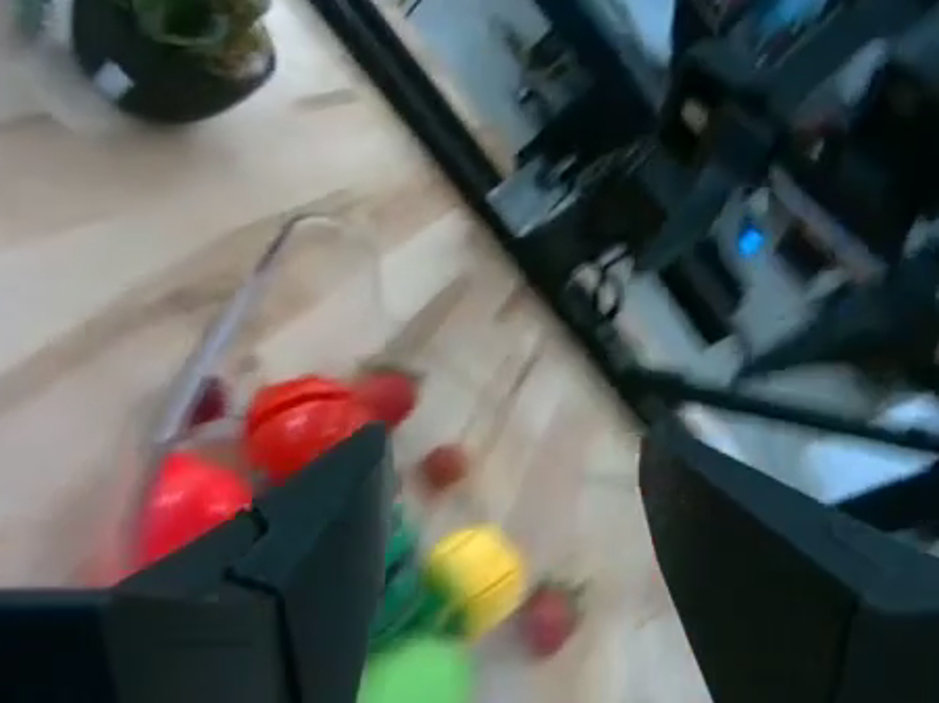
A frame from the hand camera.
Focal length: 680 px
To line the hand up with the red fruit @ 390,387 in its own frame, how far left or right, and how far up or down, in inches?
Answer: left by 1.9 inches, then down by 3.8 inches
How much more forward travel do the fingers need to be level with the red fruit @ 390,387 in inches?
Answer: 9.4 inches
